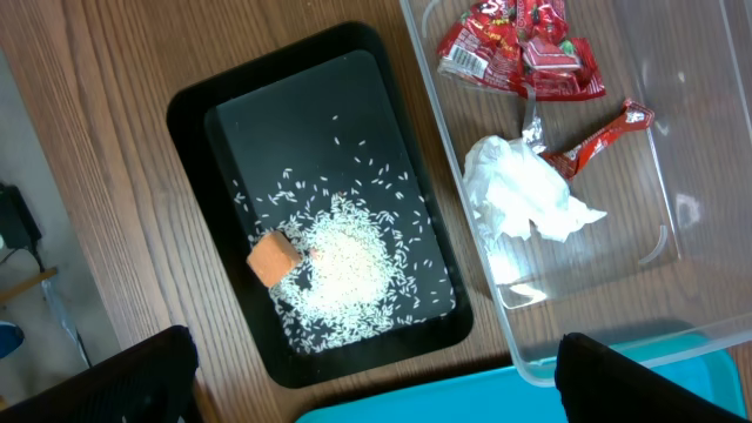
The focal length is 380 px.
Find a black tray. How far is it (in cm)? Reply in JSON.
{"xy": [201, 106], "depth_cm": 33.0}
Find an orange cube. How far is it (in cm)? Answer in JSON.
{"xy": [273, 255], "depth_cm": 33.2}
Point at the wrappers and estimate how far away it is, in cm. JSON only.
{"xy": [524, 47], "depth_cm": 28.4}
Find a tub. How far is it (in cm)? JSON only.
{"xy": [693, 270], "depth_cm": 32.6}
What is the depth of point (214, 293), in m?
0.369
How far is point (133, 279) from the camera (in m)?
0.374
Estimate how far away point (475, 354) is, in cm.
35.5
